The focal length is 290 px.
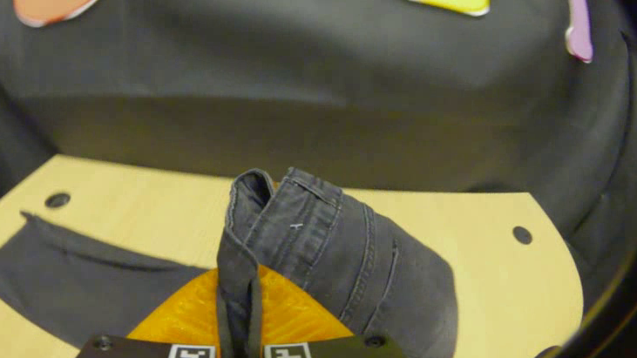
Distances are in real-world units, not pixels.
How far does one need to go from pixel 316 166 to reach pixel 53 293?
44.0 cm

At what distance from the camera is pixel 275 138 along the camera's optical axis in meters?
0.407

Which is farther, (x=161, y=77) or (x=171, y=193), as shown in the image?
(x=171, y=193)

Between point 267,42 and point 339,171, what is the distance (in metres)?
0.256

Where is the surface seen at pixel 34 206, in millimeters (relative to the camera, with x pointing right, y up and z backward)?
(-473, -75, -286)

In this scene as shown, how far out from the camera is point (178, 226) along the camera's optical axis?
356 millimetres

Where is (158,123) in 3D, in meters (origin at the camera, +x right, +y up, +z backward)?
(-0.246, 0.098, -0.371)

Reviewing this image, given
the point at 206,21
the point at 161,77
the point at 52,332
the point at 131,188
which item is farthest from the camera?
the point at 131,188

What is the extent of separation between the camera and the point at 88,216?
319mm

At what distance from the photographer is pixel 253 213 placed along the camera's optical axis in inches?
6.80

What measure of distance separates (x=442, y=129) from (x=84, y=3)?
0.604 meters

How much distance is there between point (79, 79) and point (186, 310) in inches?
17.83

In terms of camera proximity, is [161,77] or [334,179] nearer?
[161,77]

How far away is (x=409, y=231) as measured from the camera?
0.426 meters

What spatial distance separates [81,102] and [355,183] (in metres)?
0.507

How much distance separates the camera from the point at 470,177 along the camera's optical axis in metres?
0.503

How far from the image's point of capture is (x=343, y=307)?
0.143 m

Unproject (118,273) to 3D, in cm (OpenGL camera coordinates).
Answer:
(-22.8, -14.0, -25.5)

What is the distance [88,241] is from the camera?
0.271 meters

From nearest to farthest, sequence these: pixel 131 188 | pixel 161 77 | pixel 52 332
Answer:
1. pixel 52 332
2. pixel 161 77
3. pixel 131 188

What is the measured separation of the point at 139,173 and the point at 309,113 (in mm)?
337

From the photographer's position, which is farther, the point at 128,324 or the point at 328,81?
the point at 328,81

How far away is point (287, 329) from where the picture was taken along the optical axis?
8.4cm
